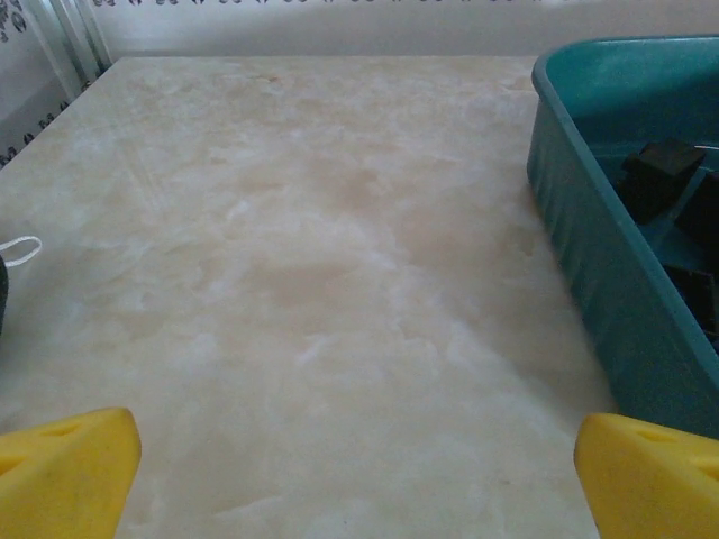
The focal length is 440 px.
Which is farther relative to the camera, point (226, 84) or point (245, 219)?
point (226, 84)

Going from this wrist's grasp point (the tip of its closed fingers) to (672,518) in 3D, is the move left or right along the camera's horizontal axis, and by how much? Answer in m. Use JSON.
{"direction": "right", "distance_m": 0.049}

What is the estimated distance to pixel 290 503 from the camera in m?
0.146

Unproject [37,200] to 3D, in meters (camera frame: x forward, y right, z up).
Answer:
(0.266, -0.191, 0.044)

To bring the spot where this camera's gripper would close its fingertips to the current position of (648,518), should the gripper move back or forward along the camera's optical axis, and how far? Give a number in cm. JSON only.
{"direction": "back", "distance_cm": 2.1}

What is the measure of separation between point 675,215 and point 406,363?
167 millimetres

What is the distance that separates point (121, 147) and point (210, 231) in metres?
0.122

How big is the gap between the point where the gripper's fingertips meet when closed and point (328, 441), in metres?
0.072

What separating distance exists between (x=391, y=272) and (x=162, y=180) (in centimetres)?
16.1

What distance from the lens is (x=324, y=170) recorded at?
0.275 metres

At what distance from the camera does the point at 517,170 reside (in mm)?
267

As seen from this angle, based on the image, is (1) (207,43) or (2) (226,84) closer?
(2) (226,84)

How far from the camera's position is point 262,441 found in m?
0.161

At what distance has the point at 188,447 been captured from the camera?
0.526ft

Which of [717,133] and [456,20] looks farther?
[456,20]

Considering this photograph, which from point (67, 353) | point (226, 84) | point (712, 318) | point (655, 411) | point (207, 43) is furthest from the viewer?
point (207, 43)

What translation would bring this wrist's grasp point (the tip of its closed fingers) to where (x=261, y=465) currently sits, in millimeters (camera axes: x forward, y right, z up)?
(62, -33, -34)

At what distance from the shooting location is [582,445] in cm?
9.2

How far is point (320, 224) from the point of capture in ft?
0.791

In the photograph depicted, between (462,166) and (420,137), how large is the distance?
0.041 m

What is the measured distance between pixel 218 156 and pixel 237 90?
9.5 cm

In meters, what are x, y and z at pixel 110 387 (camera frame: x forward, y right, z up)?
(0.178, -0.098, -0.047)

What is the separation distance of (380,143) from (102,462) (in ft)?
0.829

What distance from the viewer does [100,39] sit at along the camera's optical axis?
0.426 metres

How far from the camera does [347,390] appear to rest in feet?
0.570

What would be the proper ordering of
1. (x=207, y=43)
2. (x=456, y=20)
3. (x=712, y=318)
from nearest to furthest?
(x=712, y=318) → (x=456, y=20) → (x=207, y=43)

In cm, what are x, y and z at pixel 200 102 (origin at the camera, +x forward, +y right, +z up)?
(34.3, -11.8, 13.3)
